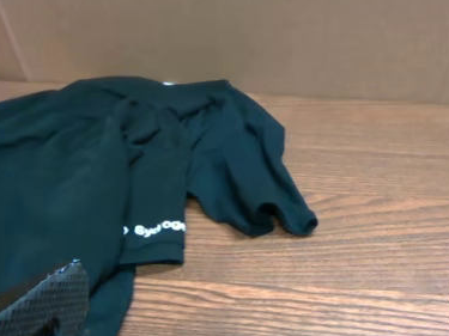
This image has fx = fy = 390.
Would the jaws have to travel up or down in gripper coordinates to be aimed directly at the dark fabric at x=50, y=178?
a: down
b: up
a
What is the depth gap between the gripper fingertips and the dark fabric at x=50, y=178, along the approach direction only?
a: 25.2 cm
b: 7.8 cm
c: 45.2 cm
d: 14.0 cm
a
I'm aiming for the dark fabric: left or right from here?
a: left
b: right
a
